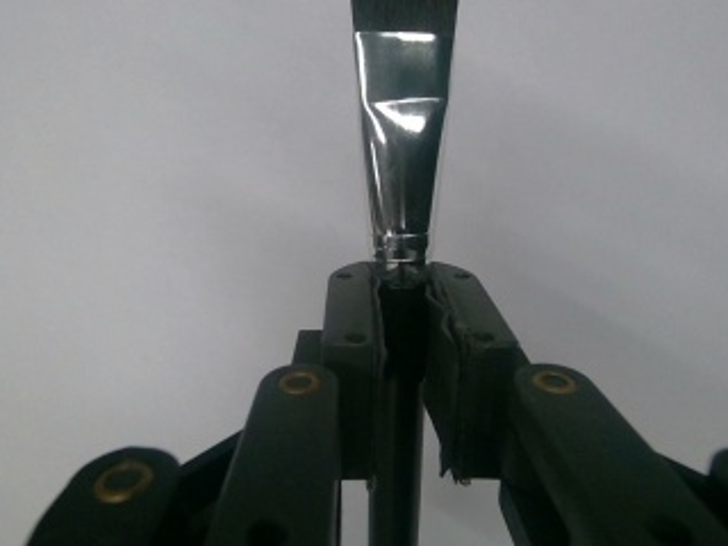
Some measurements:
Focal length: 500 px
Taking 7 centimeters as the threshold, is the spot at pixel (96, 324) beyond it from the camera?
yes

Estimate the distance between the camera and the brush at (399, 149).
Looks like 7.8 centimeters.

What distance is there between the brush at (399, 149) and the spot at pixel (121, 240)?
13.5 centimeters or so.

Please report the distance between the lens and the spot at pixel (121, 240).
Looks like 17.6 centimeters.

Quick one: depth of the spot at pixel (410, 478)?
The spot at pixel (410, 478) sits about 9.3 centimeters away.

